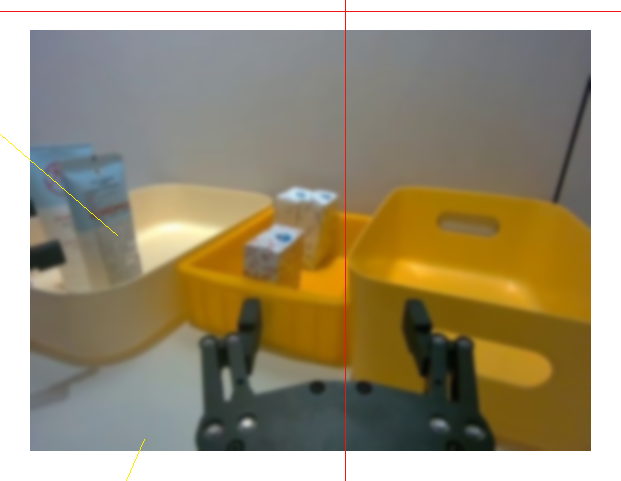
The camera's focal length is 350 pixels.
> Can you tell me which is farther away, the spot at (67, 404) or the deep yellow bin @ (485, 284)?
The deep yellow bin @ (485, 284).
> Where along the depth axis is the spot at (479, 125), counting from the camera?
0.429 m.
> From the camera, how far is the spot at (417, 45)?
0.422 m.
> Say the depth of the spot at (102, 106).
0.630 m.
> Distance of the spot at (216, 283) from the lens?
0.320 m.
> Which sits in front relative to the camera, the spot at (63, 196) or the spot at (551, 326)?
The spot at (551, 326).
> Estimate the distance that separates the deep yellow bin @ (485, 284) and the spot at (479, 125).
0.210 m.
